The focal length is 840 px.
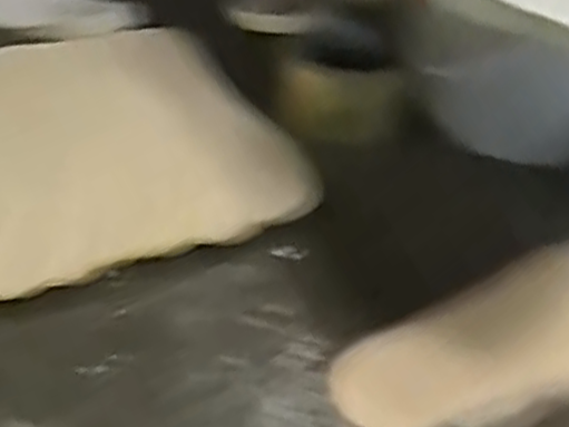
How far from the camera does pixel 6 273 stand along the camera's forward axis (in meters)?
0.654

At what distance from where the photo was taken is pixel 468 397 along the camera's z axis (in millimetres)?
466

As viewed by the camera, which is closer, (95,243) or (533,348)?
(533,348)

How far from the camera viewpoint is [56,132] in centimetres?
62.6

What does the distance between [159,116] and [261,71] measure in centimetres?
8.4

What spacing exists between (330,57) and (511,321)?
0.869ft

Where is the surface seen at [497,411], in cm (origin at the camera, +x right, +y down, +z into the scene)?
(11.8, 10.9, 46.7)

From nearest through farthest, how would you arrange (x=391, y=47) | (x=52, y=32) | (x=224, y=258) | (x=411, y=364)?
1. (x=411, y=364)
2. (x=224, y=258)
3. (x=391, y=47)
4. (x=52, y=32)

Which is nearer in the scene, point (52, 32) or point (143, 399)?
point (143, 399)

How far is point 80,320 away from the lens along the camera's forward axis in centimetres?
52.3

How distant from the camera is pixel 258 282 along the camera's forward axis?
1.800 ft

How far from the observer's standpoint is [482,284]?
0.510 meters

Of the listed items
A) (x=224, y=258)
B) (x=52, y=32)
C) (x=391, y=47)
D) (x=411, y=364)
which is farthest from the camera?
(x=52, y=32)

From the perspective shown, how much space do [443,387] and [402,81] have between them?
241 mm

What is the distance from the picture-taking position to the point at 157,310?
1.748ft

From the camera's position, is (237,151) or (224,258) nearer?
(224,258)

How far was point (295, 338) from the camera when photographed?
0.526m

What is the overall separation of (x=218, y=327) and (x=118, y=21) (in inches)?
12.65

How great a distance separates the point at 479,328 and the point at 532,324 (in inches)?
1.26

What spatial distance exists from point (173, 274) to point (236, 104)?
0.164 metres

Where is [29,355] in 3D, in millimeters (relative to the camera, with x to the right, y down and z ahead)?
(-151, 83, 513)

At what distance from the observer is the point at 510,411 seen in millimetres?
468

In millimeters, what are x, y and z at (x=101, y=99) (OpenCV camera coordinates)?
(-131, -82, 609)
